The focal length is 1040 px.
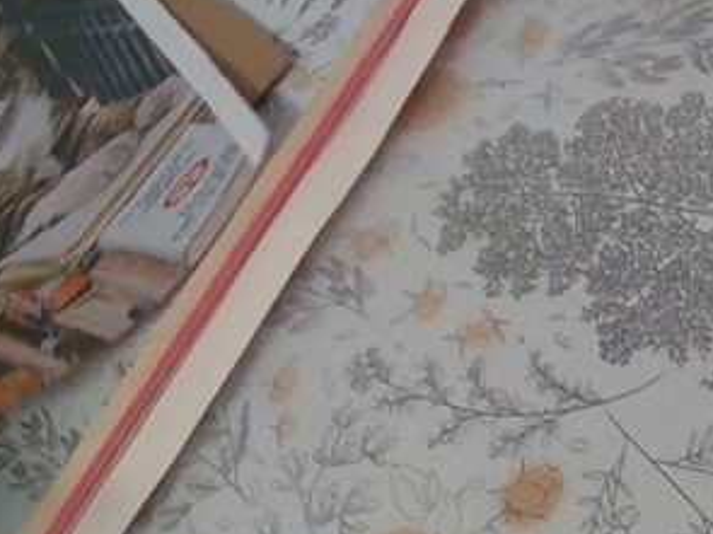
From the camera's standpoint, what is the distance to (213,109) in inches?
21.00

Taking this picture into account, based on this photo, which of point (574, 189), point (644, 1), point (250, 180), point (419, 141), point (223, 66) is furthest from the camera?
point (223, 66)

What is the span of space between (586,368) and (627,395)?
0.019 m

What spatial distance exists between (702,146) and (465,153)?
10.2 centimetres

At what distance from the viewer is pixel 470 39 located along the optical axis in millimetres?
444

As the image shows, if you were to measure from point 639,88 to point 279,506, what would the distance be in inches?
7.82

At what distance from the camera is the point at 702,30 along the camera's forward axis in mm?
365

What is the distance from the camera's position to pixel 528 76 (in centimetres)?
41.1

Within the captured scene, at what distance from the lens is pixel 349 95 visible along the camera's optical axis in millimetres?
452

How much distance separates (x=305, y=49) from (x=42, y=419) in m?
0.204

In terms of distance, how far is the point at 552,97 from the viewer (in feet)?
1.300

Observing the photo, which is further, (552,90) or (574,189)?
(552,90)

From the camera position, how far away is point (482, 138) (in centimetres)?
41.0

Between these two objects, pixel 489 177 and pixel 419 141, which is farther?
pixel 419 141

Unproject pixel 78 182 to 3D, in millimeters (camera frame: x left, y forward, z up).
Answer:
(133, 576, 40)

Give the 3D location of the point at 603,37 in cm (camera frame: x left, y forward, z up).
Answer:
(-9.3, 39.5, 8.8)

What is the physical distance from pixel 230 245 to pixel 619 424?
19.4 cm

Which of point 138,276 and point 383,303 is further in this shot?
point 138,276

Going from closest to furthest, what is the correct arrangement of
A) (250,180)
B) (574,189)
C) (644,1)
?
(574,189) → (644,1) → (250,180)

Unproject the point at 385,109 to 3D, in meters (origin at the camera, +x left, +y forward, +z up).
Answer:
(-0.014, 0.443, 0.064)

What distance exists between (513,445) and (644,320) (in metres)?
0.059

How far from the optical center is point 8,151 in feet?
2.098

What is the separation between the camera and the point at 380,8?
46.0 centimetres
